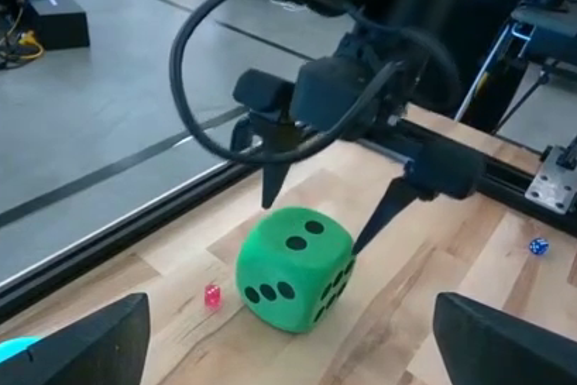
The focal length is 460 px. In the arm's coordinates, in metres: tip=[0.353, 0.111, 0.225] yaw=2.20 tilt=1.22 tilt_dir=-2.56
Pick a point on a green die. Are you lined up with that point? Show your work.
Green die: pixel (295, 260)
Where the gripper would land if lowered straight down: below the image
Gap right in the image: about 0.040 m
Gap up in the image: about 0.184 m
Image right, in the arm's axes = (cos(yaw), sin(yaw)) = (cos(2.20), sin(2.20)) = (-0.589, 0.808)
Image up, in the arm's axes = (-sin(yaw), cos(yaw)) = (-0.808, -0.589)
Move = gap right * image right + gap up * image up = 0.040 * (-0.589, 0.808) + 0.184 * (-0.808, -0.589) = (-0.172, -0.076) m
New position = tip + move = (0.353, 0.111) + (-0.172, -0.076) = (0.181, 0.035) m
Length of the move = sqrt((-0.172)^2 + (-0.076)^2) = 0.188 m
Lined up (within 0.02 m)? 0.188 >= 0.02, so no
